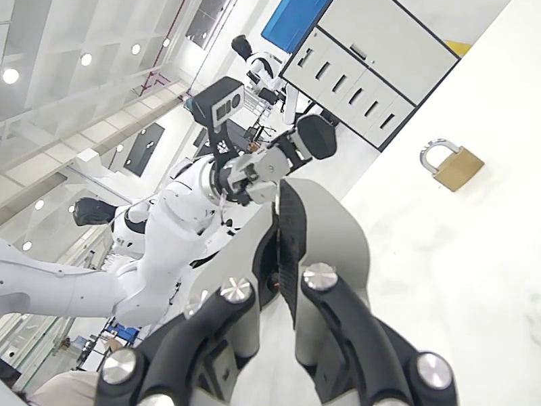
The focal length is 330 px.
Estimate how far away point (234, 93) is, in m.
0.378
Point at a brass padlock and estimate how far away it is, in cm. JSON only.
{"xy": [459, 166], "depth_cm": 34.2}
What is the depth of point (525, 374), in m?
0.197
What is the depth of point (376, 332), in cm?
7.5
